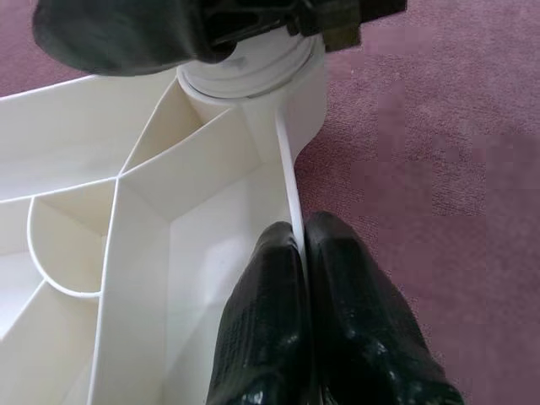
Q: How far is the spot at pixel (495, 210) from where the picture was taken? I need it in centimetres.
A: 15.1 cm
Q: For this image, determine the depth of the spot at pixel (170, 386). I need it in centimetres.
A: 12.4 cm
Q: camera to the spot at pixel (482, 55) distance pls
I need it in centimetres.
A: 19.9 cm
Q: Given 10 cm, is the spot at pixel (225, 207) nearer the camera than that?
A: no
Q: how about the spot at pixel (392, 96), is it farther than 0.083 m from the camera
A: yes
